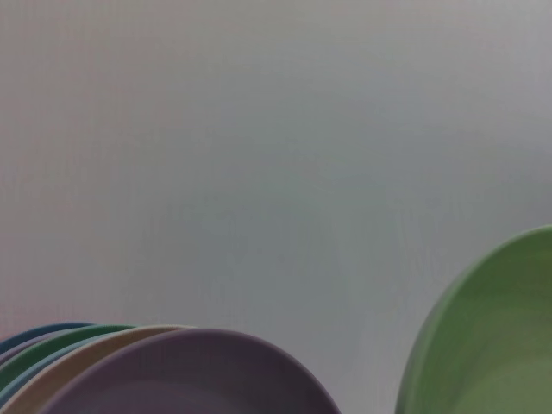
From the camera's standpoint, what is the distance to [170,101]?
476 millimetres

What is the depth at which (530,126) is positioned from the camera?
612mm

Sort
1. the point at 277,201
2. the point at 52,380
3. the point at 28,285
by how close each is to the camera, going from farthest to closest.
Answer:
the point at 277,201, the point at 28,285, the point at 52,380

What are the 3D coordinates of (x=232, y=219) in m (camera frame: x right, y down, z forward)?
(-0.035, 0.009, 0.481)

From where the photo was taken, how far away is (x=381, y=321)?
1.699 feet

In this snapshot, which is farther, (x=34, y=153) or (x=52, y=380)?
(x=34, y=153)

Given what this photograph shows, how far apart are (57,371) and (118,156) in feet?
0.84

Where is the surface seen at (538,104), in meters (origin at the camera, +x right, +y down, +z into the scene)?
(0.313, -0.122, 0.620)

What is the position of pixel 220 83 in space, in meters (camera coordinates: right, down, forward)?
(-0.047, -0.118, 0.493)

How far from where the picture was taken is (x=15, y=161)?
16.94 inches

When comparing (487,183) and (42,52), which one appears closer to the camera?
(42,52)

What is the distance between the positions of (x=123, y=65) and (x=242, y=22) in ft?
0.40

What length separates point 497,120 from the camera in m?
0.60

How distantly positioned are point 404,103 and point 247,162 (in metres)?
0.19

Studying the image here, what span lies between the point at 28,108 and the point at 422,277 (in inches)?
15.76

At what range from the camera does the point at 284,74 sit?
516 mm

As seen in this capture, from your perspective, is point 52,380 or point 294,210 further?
point 294,210

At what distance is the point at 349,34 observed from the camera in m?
0.54

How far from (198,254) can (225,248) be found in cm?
2.5

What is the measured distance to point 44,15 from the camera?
449 millimetres

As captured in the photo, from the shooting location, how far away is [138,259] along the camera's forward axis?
1.473ft

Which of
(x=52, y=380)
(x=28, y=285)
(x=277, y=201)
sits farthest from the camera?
(x=277, y=201)

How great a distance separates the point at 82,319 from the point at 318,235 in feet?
0.73
